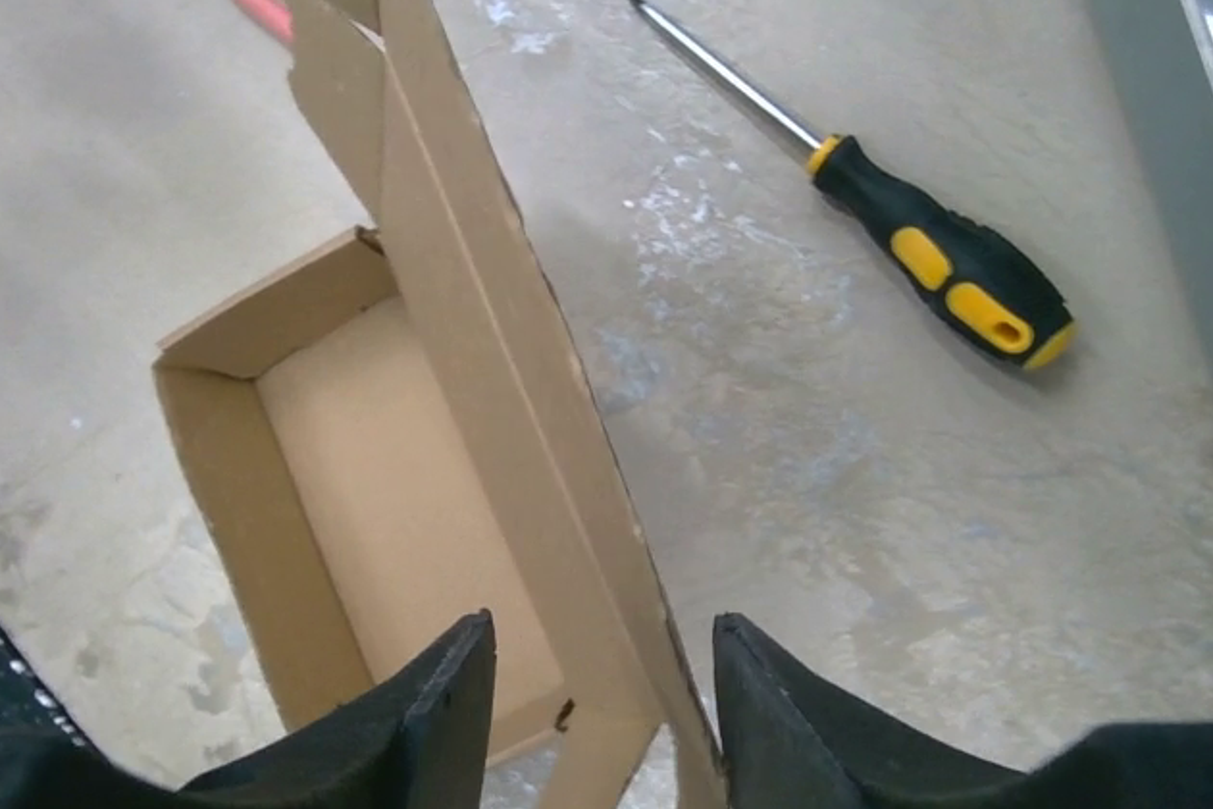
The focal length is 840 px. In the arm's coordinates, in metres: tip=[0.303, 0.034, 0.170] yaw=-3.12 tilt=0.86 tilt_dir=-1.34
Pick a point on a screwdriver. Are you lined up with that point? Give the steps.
Screwdriver: at (988, 293)
Where the gripper would land if lowered vertically: (713, 533)
Error right in the picture ≈ 0.090 m
Error up in the picture ≈ 0.077 m
Picture right, in the arm's axes = (cos(yaw), sin(yaw)) = (cos(-3.12), sin(-3.12)) = (-1.000, -0.022)
Picture up, in the arm's axes = (-sin(yaw), cos(yaw)) = (0.022, -1.000)
Move = error right · picture right + error up · picture up = 0.090 · (-1.000, -0.022) + 0.077 · (0.022, -1.000) = (-0.088, -0.079) m
Goal = tip + move = (0.303, 0.034) + (-0.088, -0.079) = (0.215, -0.045) m
Length of the move = √((-0.088)² + (-0.079)²) = 0.118 m
Lined up (within 0.02 m)? 0.118 ≥ 0.02, so no
